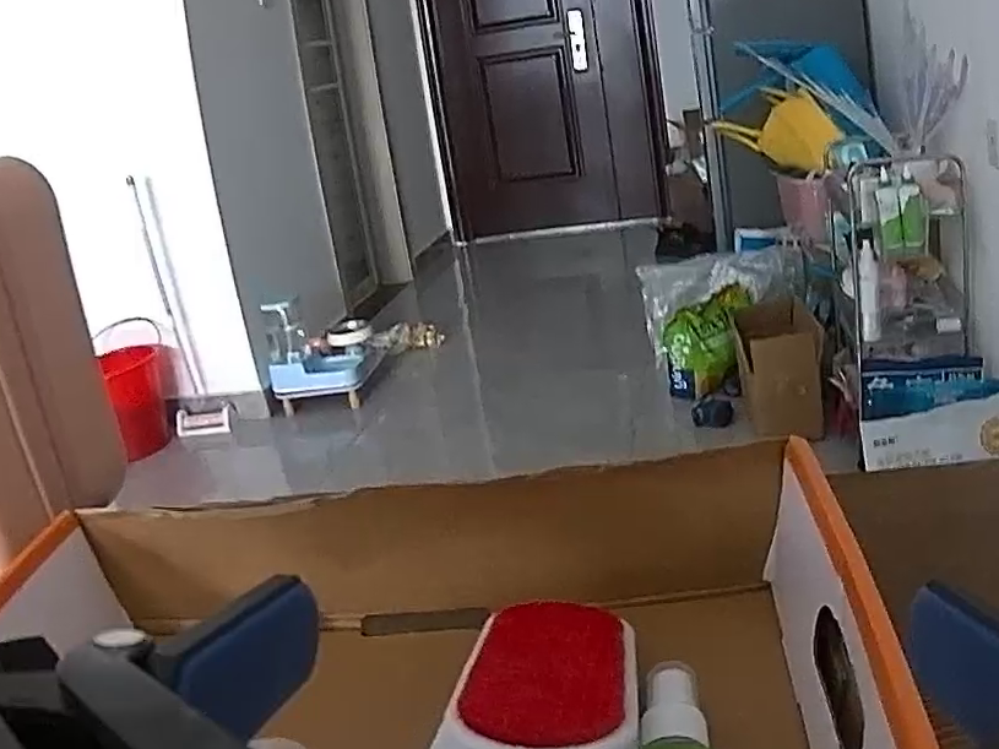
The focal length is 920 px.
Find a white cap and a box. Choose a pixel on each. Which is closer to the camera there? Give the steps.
White cap: pixel (678, 710), depth ≈ 26.0 cm
Box: pixel (781, 345), depth ≈ 208.9 cm
Compare the depths: 26.0 < 208.9
Closer: white cap
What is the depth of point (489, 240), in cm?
471.7
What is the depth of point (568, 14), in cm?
430.5
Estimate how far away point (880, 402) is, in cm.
168.7
